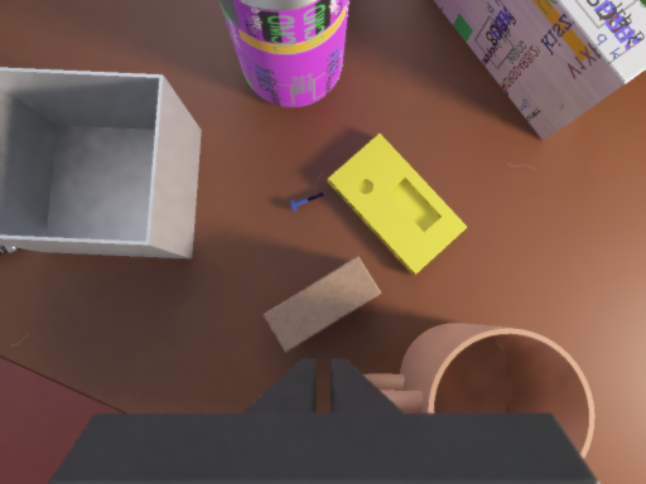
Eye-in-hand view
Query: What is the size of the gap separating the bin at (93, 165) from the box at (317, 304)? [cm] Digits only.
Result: 6.0
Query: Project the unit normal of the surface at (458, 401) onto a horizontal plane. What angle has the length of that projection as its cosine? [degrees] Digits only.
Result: 90
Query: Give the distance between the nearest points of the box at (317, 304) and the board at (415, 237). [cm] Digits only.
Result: 2.2
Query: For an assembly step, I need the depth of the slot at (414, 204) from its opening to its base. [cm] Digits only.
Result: 0.6
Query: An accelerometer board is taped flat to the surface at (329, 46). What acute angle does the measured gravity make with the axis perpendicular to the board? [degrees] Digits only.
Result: 90
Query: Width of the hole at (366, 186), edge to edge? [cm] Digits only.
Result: 1.0
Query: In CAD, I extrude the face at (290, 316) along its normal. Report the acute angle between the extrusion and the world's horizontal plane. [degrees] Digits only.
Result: 90
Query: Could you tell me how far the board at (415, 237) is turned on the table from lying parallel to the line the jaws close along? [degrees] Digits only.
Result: 48
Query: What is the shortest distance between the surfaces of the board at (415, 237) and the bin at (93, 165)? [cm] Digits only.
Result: 8.3
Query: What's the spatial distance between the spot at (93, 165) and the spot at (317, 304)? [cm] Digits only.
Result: 17.3
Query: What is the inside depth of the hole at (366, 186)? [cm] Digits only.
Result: 0.3
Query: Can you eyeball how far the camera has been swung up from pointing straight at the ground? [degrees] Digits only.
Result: 6
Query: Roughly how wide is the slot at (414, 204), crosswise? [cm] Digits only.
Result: 1.5
